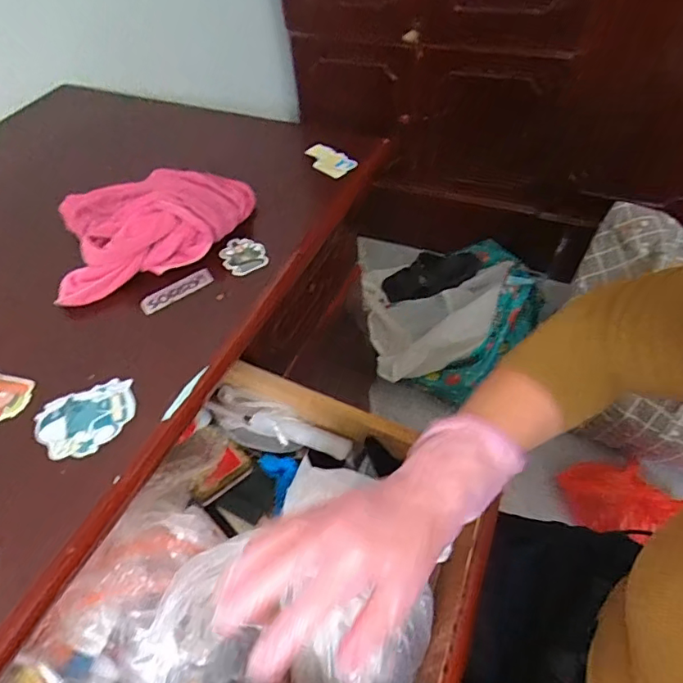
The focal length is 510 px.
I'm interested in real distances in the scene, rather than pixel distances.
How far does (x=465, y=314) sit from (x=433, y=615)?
853mm

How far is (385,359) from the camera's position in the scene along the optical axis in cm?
131.5

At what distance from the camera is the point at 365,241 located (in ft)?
5.312

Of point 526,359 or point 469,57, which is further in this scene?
point 469,57

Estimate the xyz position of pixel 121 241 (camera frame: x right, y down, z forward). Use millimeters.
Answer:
(-226, -102, 525)

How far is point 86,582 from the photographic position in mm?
424

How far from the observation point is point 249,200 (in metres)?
0.578

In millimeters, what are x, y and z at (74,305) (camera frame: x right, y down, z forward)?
(-273, -36, 523)

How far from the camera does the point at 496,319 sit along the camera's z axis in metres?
1.180

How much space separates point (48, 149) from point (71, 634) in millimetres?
746

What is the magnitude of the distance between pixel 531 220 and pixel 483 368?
531mm

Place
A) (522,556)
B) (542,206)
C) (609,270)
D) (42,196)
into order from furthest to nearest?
1. (542,206)
2. (609,270)
3. (42,196)
4. (522,556)

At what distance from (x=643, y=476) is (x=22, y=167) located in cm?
132.8

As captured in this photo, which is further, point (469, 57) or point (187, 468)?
point (469, 57)

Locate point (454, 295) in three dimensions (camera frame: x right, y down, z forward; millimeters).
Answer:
(319, -131, 1449)

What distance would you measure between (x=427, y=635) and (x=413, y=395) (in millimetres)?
872

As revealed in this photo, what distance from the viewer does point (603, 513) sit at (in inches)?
40.87

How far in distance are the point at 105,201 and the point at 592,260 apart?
3.076ft

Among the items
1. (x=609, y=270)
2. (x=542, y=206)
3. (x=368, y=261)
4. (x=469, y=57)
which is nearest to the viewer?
(x=609, y=270)

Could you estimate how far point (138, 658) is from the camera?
442 millimetres

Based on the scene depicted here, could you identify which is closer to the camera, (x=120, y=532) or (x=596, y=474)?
(x=120, y=532)

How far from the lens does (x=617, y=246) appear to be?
41.36 inches

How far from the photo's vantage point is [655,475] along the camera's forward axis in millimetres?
1068
